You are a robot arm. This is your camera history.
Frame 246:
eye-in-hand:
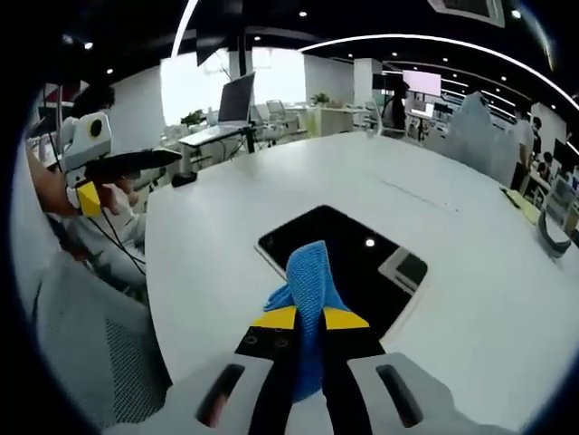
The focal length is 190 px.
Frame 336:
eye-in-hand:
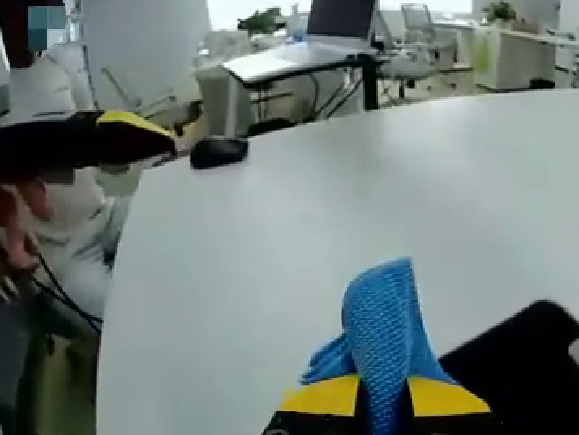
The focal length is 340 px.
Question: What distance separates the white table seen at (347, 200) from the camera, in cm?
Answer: About 37.5 centimeters.

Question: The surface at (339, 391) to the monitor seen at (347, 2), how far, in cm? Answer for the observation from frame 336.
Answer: About 76.6 centimeters.

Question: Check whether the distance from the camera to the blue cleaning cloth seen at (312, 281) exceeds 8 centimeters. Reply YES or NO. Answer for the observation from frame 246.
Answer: YES.

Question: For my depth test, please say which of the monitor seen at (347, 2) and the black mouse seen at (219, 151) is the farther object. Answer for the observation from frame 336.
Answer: The monitor.

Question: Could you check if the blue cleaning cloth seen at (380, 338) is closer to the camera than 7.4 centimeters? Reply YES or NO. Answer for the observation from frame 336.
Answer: NO.

